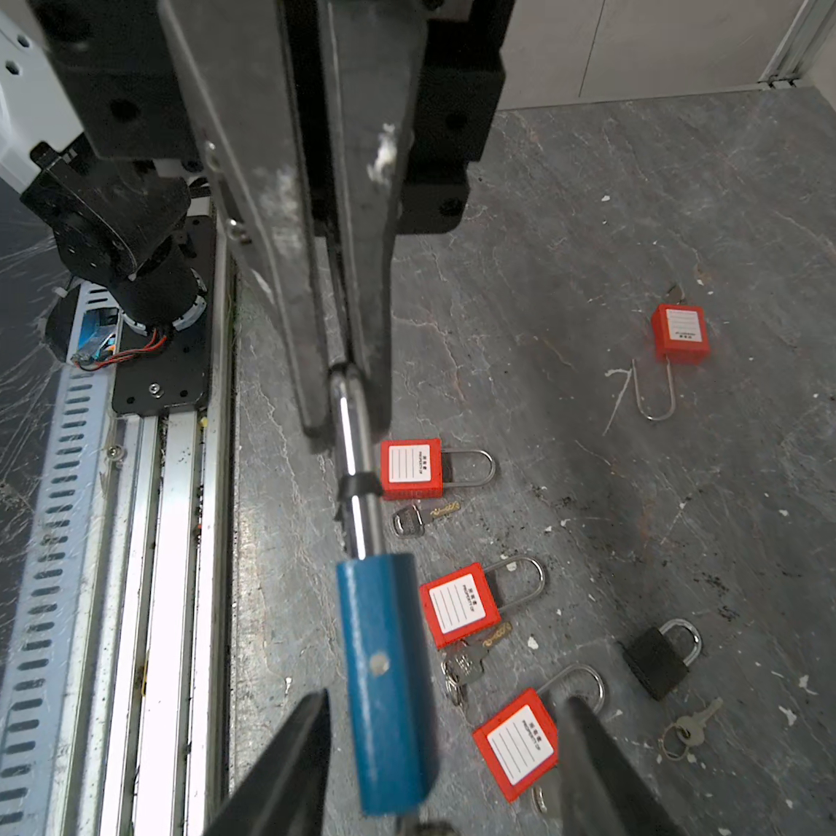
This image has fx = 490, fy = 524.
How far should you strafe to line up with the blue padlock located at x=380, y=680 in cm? left 0.9 cm
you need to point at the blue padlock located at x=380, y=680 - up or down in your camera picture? up
